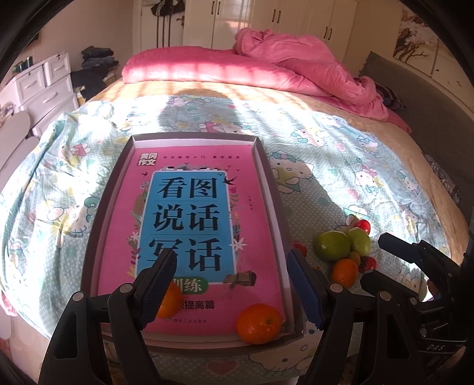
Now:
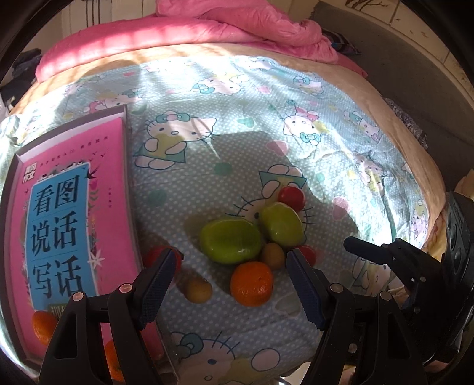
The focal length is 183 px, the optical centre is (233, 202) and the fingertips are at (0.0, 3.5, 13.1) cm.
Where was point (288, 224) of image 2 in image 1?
[364, 241]
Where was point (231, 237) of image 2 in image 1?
[335, 242]
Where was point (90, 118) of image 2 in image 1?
[218, 136]
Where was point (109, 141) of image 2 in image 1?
[242, 161]
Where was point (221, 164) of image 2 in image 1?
[322, 198]
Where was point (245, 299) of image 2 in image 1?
[342, 282]
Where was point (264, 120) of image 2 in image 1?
[343, 172]
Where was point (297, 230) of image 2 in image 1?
[368, 245]
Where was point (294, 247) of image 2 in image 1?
[365, 256]
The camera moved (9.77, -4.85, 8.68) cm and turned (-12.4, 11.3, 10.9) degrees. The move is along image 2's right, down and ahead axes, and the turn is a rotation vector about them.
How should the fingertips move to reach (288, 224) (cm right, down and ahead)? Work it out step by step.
Same point in image 1: (364, 241)
Lens distortion: large, but it has little effect on this depth
Without the rotation = (364, 241) rotated by (12.4, -11.3, -10.9) degrees = (316, 180)
Parallax in y = 180 - 224 = -44 px
Pixels from centre = 180 - 202 = -22 px
Depth = (focal length * move down - pixels from centre * move ahead) / parallax = (183 * (-4.85) - (-22) * 8.68) / (-44) = (-887.55 - (-190.96)) / (-44) = -696.59 / (-44) = 15.8 cm
Right of the camera ≈ 4.9 cm
Down from the camera ≈ 1.9 cm
From the fingertips = (right, down, depth) - fingertips = (4.9, 1.9, 15.8) - (0.0, 3.5, 13.1) = (4.9, -1.6, 2.7) cm
Between the fingers? no
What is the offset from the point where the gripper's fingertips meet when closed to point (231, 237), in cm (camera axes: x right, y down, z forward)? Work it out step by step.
Same point in image 1: (335, 242)
Lens distortion: too large to triangulate
Depth ≈ 14.8 cm
Right of the camera = (x - centre x) * depth / focal length = (231 - 233) * 14.8 / 183 = -0.2 cm
Down from the camera = (y - centre y) * depth / focal length = (237 - 202) * 14.8 / 183 = 2.8 cm
From the fingertips = (right, down, depth) - fingertips = (-0.2, 2.8, 14.8) - (0.0, 3.5, 13.1) = (-0.2, -0.7, 1.7) cm
Between the fingers? no
